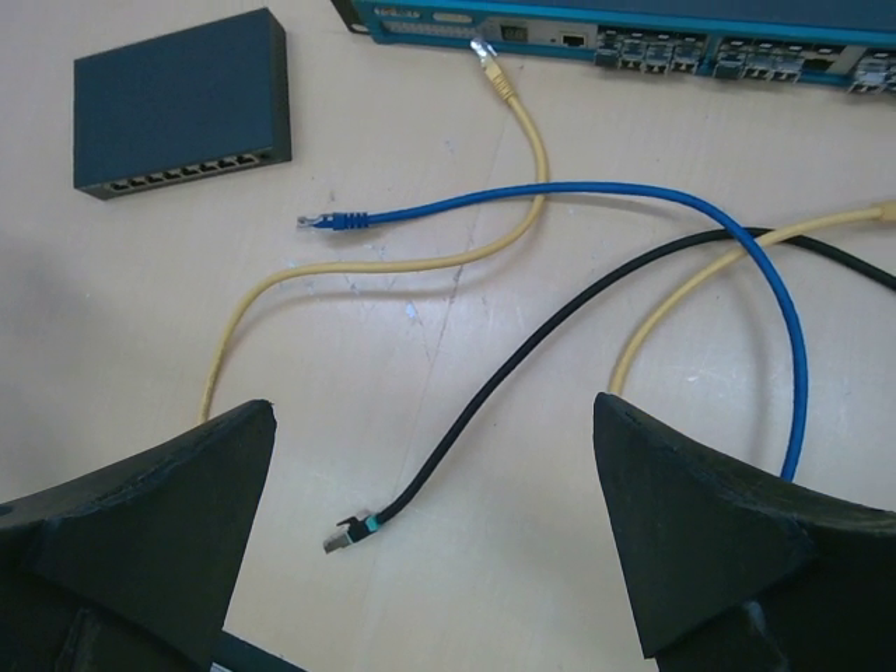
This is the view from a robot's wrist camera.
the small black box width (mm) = 101
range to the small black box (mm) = 371
